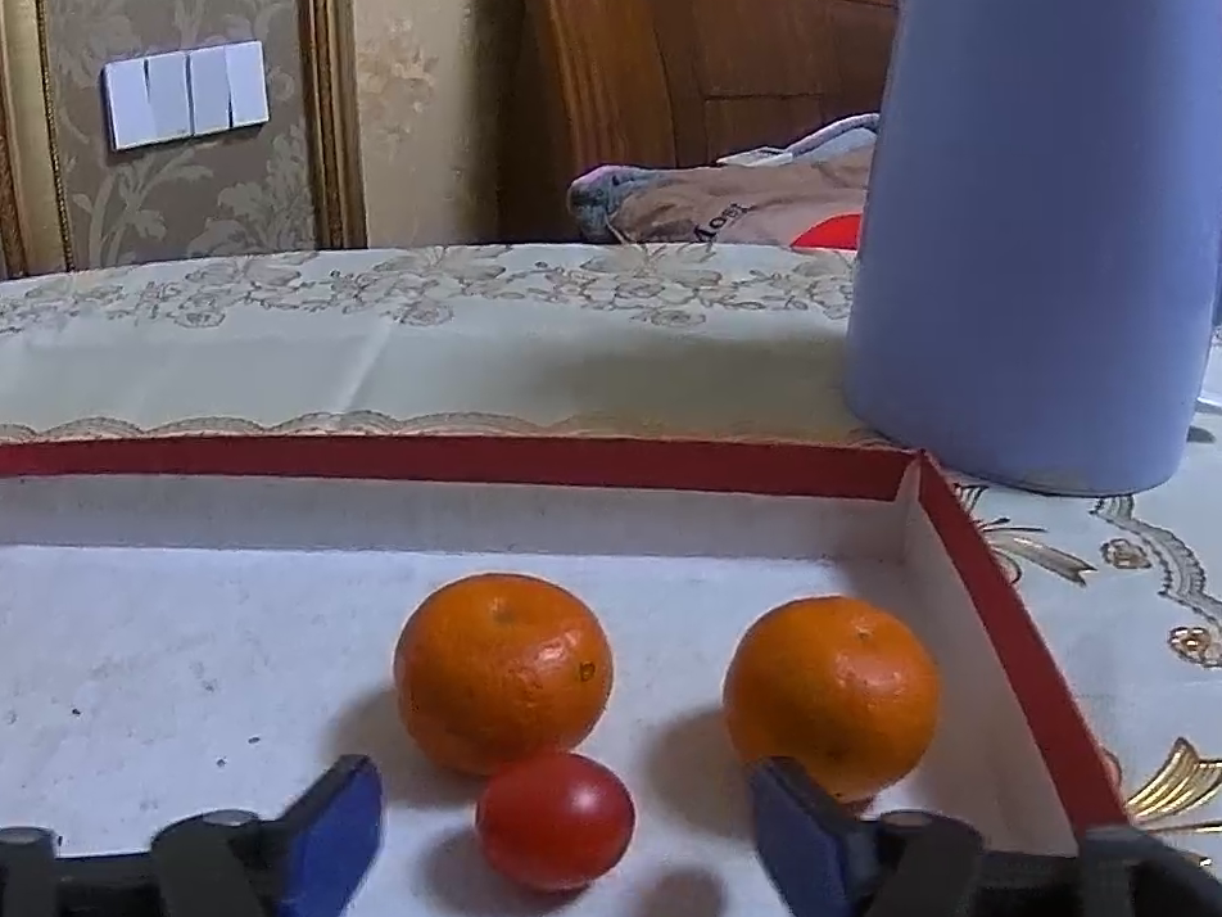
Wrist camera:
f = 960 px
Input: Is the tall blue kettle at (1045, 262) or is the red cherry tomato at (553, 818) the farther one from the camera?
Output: Farther: the tall blue kettle
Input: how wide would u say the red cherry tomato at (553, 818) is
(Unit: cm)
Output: 2.7 centimeters or so.
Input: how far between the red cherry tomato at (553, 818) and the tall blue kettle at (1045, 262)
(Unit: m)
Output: approx 0.247 meters
